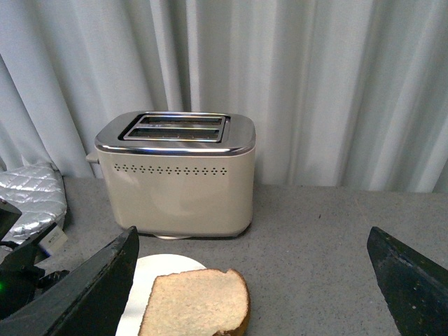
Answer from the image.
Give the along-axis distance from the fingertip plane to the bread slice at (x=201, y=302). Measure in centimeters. 14.9cm.
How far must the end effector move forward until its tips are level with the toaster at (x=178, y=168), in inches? 11.1in.
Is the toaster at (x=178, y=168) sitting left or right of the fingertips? Left.
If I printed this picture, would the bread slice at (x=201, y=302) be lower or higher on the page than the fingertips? Lower.
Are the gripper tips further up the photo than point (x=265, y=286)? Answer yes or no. Yes.
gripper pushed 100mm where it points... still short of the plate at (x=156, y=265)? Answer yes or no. Yes.
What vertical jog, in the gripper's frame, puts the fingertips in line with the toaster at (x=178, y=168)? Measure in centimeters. Down by 13.2cm.
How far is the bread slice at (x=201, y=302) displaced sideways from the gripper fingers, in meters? Left by 0.038m.
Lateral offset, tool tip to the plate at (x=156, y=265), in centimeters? Left by 11.5cm.
